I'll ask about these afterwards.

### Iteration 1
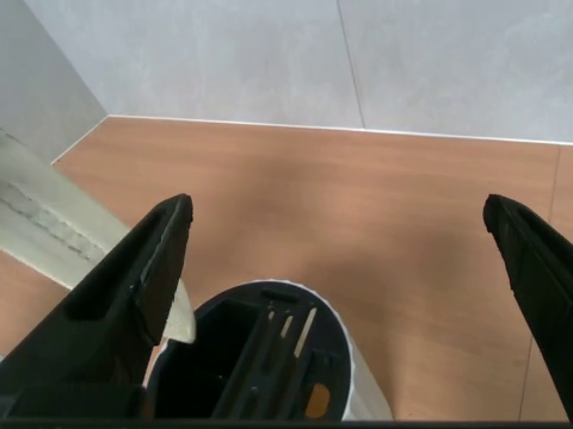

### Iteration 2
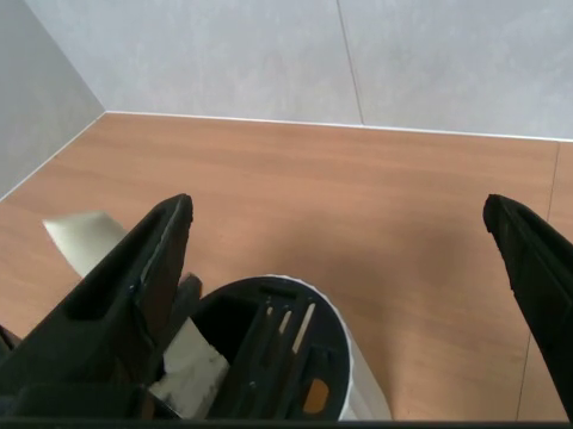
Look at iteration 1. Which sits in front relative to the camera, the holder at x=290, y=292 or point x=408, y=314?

The holder at x=290, y=292

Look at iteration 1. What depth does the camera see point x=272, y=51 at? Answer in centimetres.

65.4cm

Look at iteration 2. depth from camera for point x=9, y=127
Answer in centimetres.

92.3cm

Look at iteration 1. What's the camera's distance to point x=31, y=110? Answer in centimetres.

94.4cm

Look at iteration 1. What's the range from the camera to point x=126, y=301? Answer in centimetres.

8.5cm

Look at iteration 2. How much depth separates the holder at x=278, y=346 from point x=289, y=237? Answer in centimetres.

34.5cm

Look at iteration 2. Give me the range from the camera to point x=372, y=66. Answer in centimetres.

58.2cm

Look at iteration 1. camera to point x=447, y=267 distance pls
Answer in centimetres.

48.1cm

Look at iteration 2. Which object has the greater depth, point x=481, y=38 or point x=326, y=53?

Point x=326, y=53

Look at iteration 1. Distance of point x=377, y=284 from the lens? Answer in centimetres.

50.1cm

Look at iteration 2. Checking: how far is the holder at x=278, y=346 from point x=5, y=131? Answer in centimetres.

95.2cm

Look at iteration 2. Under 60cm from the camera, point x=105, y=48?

No

